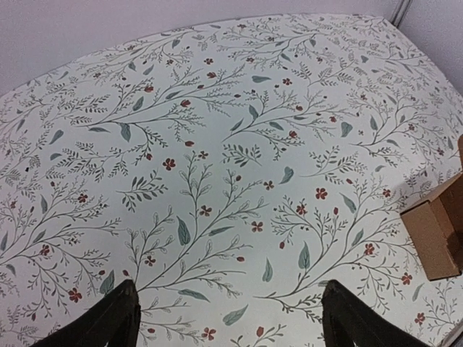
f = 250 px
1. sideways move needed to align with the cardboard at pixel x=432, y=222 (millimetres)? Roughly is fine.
right 244
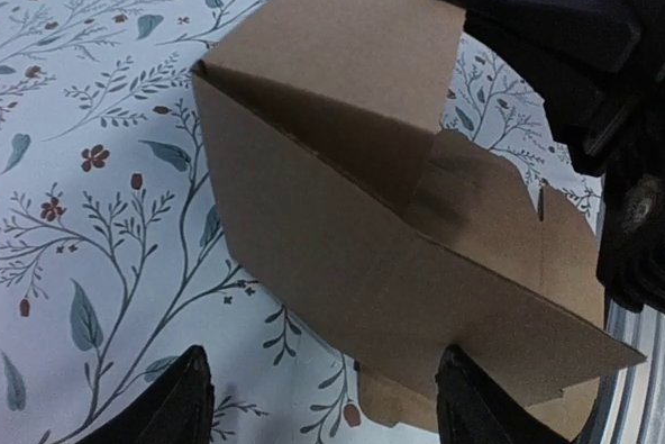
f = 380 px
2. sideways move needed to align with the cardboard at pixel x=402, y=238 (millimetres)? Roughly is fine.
right 17
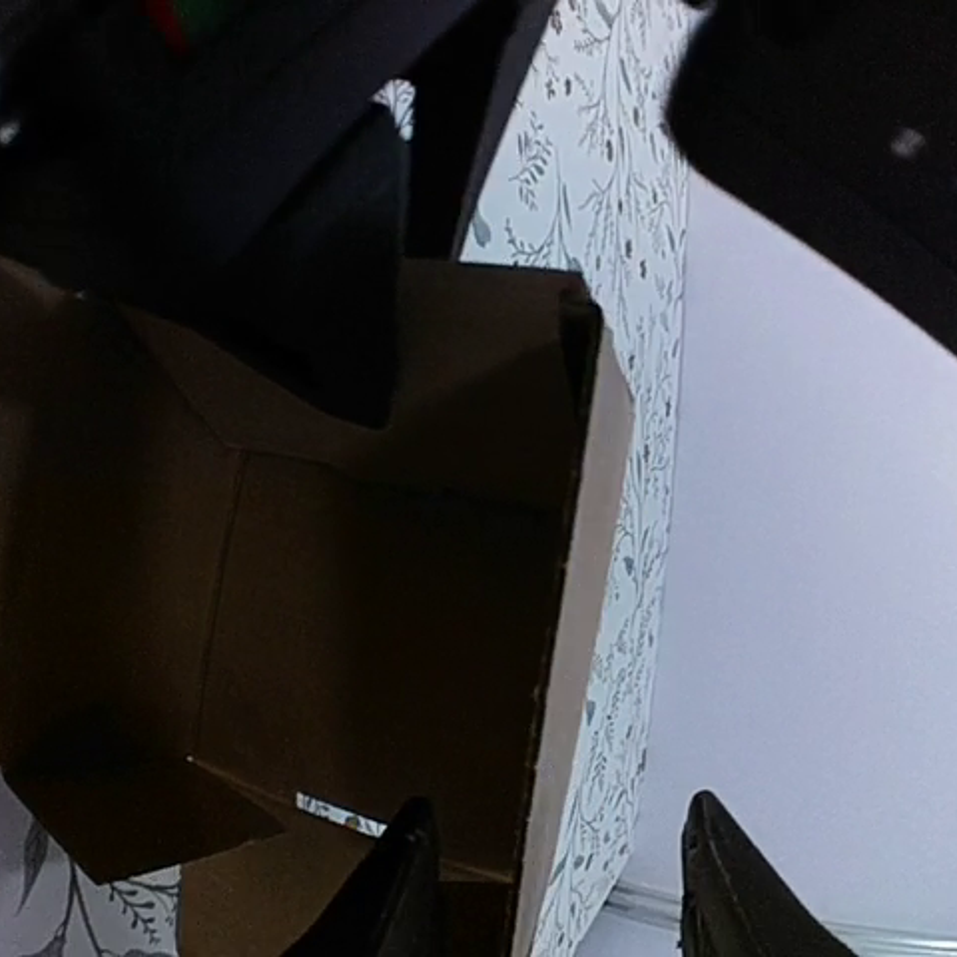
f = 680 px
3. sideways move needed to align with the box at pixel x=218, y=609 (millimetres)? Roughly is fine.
left 87
